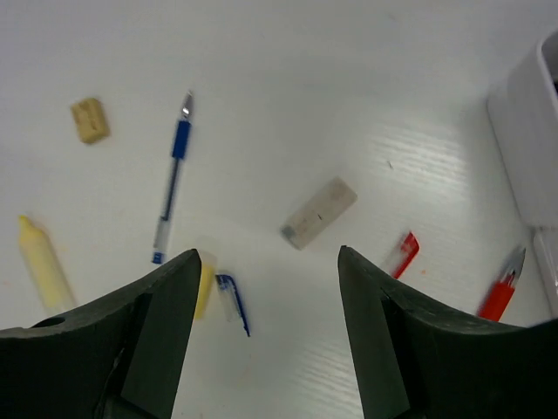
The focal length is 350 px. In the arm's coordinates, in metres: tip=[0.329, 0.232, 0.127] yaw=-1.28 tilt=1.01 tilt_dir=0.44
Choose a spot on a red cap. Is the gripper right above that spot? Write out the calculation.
Red cap: pixel (404, 253)
Where the gripper would land: (306, 254)
Offset right in the picture ≈ 0.067 m
Offset up in the picture ≈ 0.000 m
Picture right, in the arm's axes = (cos(yaw), sin(yaw)) = (cos(-1.28), sin(-1.28)) = (0.287, -0.958)
Picture up, in the arm's axes = (-sin(yaw), cos(yaw)) = (0.958, 0.287)
Move = offset right · picture right + offset up · picture up = 0.067 · (0.287, -0.958) + 0.000 · (0.958, 0.287) = (0.019, -0.064) m
New position = tip + move = (0.329, 0.232) + (0.019, -0.064) = (0.348, 0.168) m
Distance to move = √(0.019² + (-0.064)²) = 0.067 m
Lined up (within 0.02 m)? 0.067 ≥ 0.02, so no
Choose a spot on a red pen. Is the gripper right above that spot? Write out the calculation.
Red pen: pixel (500, 293)
Where the gripper would land: (306, 254)
Offset right in the picture ≈ 0.123 m
Offset up in the picture ≈ -0.026 m
Picture right, in the arm's axes = (cos(yaw), sin(yaw)) = (cos(-1.28), sin(-1.28)) = (0.287, -0.958)
Picture up, in the arm's axes = (-sin(yaw), cos(yaw)) = (0.958, 0.287)
Move = offset right · picture right + offset up · picture up = 0.123 · (0.287, -0.958) + (-0.026) · (0.958, 0.287) = (0.010, -0.125) m
New position = tip + move = (0.329, 0.232) + (0.010, -0.125) = (0.339, 0.107) m
Distance to move = √(0.010² + (-0.125)²) = 0.125 m
Lined up (within 0.02 m)? 0.125 ≥ 0.02, so no
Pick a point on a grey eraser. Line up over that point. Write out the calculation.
Grey eraser: pixel (318, 212)
Where the gripper would land: (306, 254)
Offset right in the picture ≈ 0.011 m
Offset up in the picture ≈ 0.028 m
Picture right, in the arm's axes = (cos(yaw), sin(yaw)) = (cos(-1.28), sin(-1.28)) = (0.287, -0.958)
Picture up, in the arm's axes = (-sin(yaw), cos(yaw)) = (0.958, 0.287)
Move = offset right · picture right + offset up · picture up = 0.011 · (0.287, -0.958) + 0.028 · (0.958, 0.287) = (0.030, -0.003) m
New position = tip + move = (0.329, 0.232) + (0.030, -0.003) = (0.359, 0.229) m
Distance to move = √(0.030² + (-0.003)²) = 0.030 m
Lined up before moving (within 0.02 m)? 0.030 ≥ 0.02, so no
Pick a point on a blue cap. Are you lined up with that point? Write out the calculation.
Blue cap: pixel (232, 301)
Where the gripper would land: (306, 254)
Offset right in the picture ≈ -0.056 m
Offset up in the picture ≈ -0.035 m
Picture right, in the arm's axes = (cos(yaw), sin(yaw)) = (cos(-1.28), sin(-1.28)) = (0.287, -0.958)
Picture up, in the arm's axes = (-sin(yaw), cos(yaw)) = (0.958, 0.287)
Move = offset right · picture right + offset up · picture up = -0.056 · (0.287, -0.958) + (-0.035) · (0.958, 0.287) = (-0.050, 0.044) m
New position = tip + move = (0.329, 0.232) + (-0.050, 0.044) = (0.279, 0.276) m
Distance to move = √((-0.050)² + 0.044²) = 0.067 m
Lined up (within 0.02 m)? 0.067 ≥ 0.02, so no
